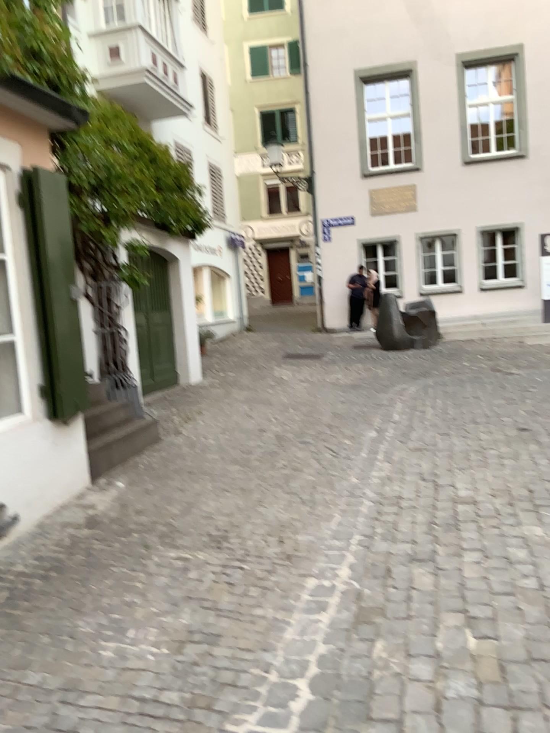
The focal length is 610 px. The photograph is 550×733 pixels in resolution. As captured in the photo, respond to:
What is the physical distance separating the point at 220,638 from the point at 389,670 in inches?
29.0

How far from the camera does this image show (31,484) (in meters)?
3.94

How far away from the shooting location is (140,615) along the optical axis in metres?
2.82

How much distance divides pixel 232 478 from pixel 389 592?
1976 millimetres

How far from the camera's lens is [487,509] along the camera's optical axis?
12.5 feet

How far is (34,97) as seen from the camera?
4.00 metres

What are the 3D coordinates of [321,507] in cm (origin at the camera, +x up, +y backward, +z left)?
(-95, -409, -30)

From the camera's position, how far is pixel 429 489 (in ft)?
13.9

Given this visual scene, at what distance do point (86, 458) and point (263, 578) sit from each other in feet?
6.74

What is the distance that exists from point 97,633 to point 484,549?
200cm

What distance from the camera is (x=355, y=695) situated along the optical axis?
2193mm

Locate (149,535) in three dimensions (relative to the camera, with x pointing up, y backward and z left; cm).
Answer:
(-103, -369, 77)

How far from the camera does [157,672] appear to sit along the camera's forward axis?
2.41 meters

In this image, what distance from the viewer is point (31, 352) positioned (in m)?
4.11

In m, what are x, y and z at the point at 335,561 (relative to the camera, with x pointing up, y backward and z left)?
(-1.06, -3.30, -0.32)

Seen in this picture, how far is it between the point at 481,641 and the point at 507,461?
2.44 metres

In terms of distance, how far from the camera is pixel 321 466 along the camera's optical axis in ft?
16.1

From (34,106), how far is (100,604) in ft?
10.2
